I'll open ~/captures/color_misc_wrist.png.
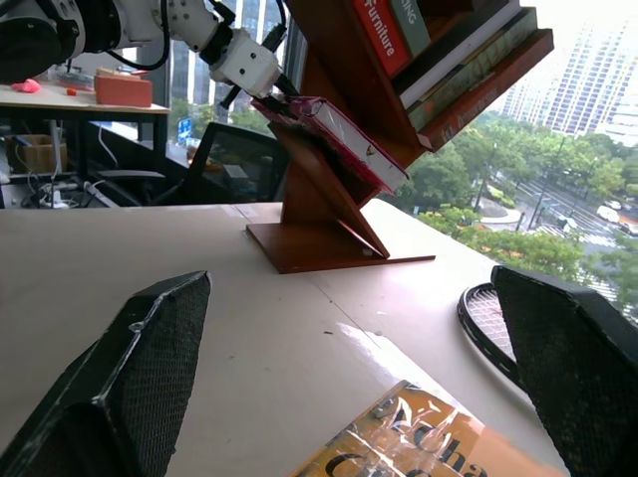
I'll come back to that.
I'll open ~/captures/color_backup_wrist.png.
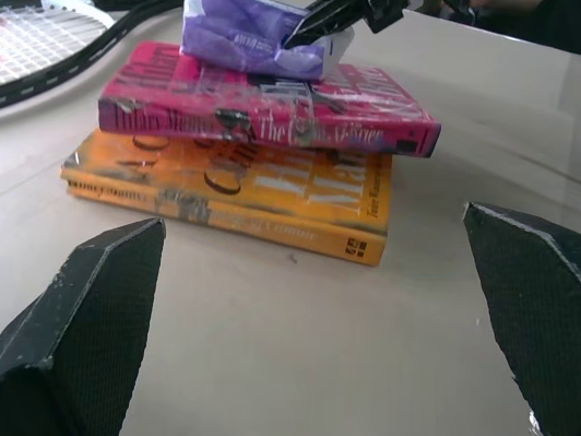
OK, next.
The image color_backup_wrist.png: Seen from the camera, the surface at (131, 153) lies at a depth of 304mm.
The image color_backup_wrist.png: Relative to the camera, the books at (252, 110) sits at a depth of 274mm.
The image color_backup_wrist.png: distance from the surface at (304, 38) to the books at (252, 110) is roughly 94mm
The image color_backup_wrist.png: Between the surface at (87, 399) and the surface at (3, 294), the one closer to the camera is the surface at (87, 399).
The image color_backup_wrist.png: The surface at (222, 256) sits 270mm from the camera.
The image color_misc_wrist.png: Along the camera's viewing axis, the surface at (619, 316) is 68mm out.
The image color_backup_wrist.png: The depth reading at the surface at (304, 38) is 328mm.
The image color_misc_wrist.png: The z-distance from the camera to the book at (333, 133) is 435mm.
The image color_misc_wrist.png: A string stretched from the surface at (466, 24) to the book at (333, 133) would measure 215mm.
